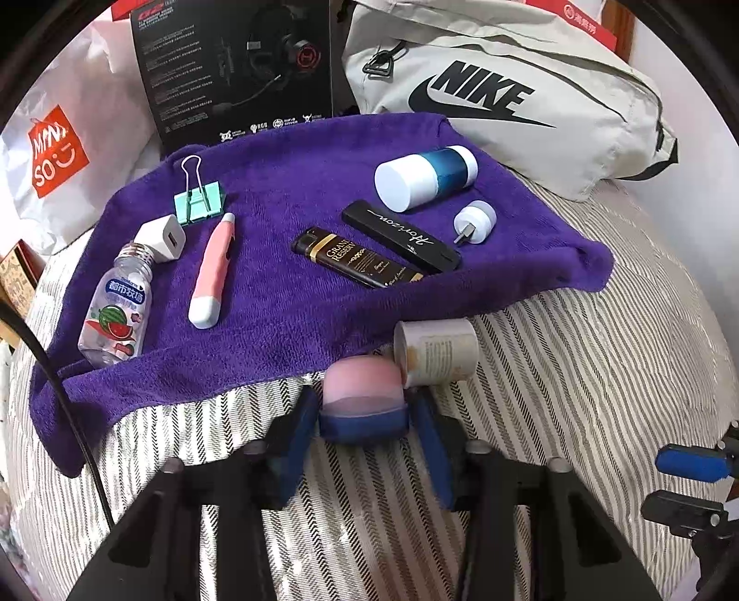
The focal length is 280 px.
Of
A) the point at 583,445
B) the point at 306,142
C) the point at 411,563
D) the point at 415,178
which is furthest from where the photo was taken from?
the point at 306,142

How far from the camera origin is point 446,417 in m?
0.09

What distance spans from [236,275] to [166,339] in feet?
0.19

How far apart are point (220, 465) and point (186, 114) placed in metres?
0.34

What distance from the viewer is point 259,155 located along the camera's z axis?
20.9 centimetres

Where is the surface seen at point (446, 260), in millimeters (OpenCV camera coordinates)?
(44, -33, 149)

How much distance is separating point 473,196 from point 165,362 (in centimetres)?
22.6

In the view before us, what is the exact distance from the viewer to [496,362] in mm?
134

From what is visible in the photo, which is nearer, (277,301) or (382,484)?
(382,484)

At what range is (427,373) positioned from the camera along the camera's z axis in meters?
0.11

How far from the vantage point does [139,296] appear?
0.13 metres

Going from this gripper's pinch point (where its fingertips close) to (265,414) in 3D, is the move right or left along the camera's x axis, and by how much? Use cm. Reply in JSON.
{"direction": "left", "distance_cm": 4.6}

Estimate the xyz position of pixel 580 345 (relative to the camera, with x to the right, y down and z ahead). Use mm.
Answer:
(134, 15, 139)

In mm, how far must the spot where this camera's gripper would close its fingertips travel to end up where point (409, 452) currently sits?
34

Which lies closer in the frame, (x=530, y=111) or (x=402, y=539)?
(x=402, y=539)

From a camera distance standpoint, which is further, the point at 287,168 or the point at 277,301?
the point at 287,168

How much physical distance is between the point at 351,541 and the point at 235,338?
0.313 feet

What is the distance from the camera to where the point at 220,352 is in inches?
3.90

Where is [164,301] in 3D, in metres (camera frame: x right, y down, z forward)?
(-0.127, -0.012, 0.147)

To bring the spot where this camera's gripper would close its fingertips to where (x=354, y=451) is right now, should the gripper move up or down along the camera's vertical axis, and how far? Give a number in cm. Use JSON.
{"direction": "down", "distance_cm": 2.1}

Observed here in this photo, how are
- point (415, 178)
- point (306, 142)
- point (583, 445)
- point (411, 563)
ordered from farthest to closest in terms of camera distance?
point (306, 142) → point (415, 178) → point (583, 445) → point (411, 563)

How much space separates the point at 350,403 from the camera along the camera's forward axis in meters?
0.11

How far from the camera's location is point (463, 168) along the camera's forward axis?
0.17 m

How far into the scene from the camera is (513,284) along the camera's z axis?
0.404 feet

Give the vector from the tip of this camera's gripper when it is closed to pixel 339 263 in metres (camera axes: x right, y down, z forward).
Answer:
(-0.013, -0.065, 0.016)

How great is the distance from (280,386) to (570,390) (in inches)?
6.06

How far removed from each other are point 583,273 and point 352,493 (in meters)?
0.18
